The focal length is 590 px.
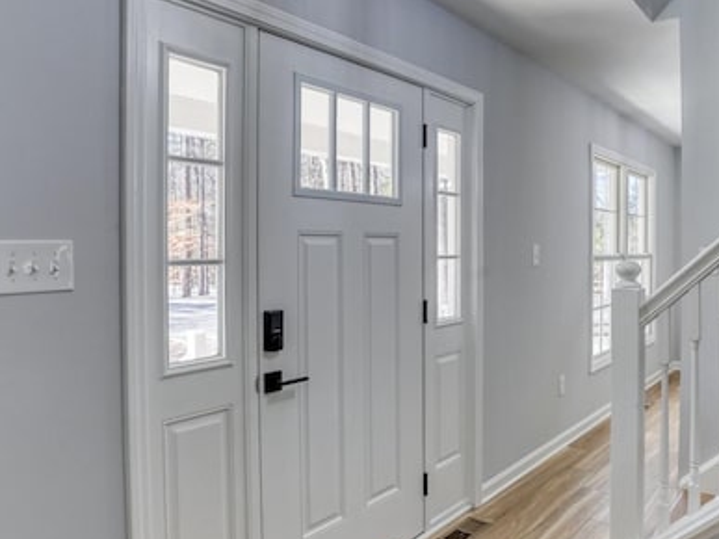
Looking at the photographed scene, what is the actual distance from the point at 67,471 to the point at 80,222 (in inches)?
24.4

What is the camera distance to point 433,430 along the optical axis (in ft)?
8.84

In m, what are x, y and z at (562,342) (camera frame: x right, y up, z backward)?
(1.36, -0.49, -3.78)

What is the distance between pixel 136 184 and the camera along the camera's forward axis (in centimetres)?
165

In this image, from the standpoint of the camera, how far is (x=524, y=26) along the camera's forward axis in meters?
2.90

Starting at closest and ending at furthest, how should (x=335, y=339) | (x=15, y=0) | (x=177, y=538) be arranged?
(x=15, y=0), (x=177, y=538), (x=335, y=339)

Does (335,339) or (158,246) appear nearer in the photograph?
(158,246)

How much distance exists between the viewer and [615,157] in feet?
14.9

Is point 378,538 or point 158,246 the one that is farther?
point 378,538

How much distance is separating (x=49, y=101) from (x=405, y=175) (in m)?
1.37

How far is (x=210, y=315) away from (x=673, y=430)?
11.1ft

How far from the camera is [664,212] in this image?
221 inches

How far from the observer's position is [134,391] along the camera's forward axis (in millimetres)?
1644

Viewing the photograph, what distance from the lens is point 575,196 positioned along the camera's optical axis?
3.90 meters

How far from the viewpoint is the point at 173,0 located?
1746mm

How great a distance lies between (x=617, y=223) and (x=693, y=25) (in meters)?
2.54

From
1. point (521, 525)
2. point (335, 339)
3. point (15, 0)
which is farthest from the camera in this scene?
point (521, 525)

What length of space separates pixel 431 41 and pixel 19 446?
2161mm

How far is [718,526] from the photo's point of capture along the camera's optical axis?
1.60 metres

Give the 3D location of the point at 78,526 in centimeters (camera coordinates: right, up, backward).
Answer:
(-70, -65, -157)

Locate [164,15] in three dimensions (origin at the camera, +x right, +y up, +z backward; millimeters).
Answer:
(-536, 710, -1729)

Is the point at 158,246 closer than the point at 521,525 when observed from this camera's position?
Yes

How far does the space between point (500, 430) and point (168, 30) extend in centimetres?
246
